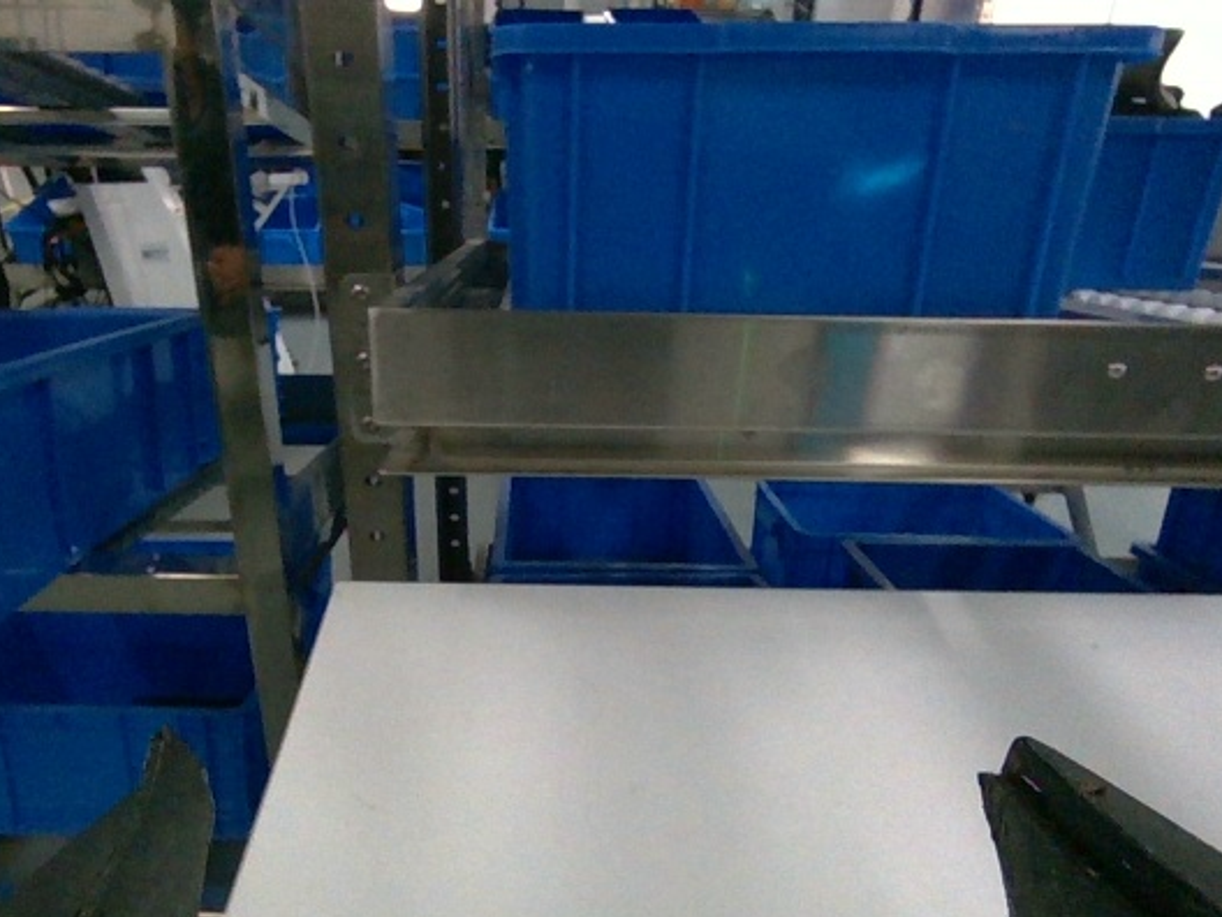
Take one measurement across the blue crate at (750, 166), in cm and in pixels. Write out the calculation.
Physical size ≈ 32.8 cm
Edges: (511, 163), (1091, 171)
Size in pixels = √((1091 − 511)² + (171 − 163)²) = 580 px
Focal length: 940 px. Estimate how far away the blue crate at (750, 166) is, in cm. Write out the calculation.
Depth = focal length × physical size / size in pixels = 940 × 32.8 / 580 = 53.2 cm
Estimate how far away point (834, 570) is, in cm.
128.7
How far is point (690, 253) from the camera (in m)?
0.536
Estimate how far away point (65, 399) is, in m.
0.724
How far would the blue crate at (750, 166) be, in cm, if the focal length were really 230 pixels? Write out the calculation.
Depth = focal length × physical size / size in pixels = 230 × 32.8 / 580 = 13.0 cm
